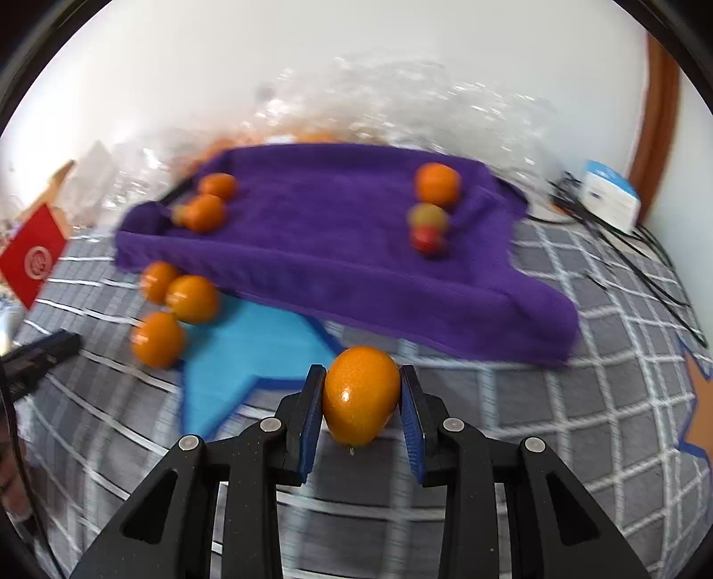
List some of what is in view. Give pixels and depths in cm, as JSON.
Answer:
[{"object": "purple towel", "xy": [321, 240], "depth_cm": 20.0}]

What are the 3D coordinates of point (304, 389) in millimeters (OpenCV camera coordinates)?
(-21, 32, 96)

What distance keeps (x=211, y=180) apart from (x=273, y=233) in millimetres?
115

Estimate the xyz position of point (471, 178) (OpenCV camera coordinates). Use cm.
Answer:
(10.9, -12.4, 23.7)

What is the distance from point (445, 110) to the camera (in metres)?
0.28

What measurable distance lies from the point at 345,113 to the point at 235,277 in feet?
1.01

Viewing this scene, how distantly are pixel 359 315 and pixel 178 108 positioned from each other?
1.913 feet

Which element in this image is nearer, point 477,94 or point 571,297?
point 571,297

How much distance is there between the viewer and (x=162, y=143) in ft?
0.93

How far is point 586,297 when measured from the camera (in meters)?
0.16

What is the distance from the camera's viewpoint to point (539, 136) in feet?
0.87

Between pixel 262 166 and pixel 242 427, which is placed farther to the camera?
pixel 262 166

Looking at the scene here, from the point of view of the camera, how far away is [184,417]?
11.5 cm

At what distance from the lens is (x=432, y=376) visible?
0.435ft

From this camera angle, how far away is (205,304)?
0.481 ft

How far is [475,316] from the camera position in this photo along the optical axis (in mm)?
124

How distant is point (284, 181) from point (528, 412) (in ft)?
1.00

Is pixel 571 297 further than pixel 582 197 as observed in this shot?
No
